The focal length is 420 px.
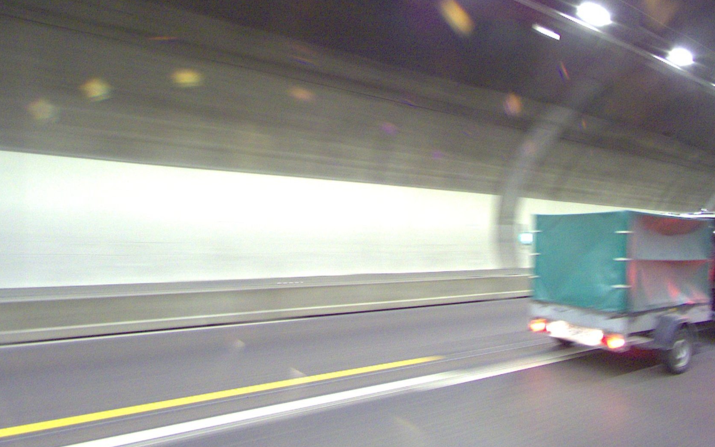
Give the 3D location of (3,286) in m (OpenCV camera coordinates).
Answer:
(-7.88, 1.34, 9.41)

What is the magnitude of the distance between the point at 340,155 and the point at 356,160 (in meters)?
0.63

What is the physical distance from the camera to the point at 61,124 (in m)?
9.73

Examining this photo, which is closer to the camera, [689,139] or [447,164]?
[447,164]

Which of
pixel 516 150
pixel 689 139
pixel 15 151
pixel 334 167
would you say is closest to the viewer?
pixel 15 151

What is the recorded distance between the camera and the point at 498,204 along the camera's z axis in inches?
706

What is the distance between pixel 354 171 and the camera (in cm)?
1385

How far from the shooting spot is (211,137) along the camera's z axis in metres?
11.4

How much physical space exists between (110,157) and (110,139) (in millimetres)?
447

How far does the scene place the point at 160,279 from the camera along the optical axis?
36.1 feet

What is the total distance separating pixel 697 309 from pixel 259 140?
33.6 ft

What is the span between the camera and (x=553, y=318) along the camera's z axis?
380 cm

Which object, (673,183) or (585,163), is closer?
(585,163)

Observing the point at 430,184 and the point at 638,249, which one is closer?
the point at 638,249

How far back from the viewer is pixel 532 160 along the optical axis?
17583mm

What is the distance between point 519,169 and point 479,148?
2740 millimetres

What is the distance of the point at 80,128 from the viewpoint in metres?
9.93

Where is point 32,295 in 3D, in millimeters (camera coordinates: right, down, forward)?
(-7384, 1572, 9603)

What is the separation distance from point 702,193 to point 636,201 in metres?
7.35

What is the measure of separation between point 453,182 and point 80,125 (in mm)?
11828

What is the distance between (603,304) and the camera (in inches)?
168

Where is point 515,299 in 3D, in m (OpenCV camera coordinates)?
(1.54, 0.71, 4.08)

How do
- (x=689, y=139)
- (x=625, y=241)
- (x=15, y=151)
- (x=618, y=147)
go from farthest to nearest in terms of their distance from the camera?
1. (x=689, y=139)
2. (x=618, y=147)
3. (x=15, y=151)
4. (x=625, y=241)
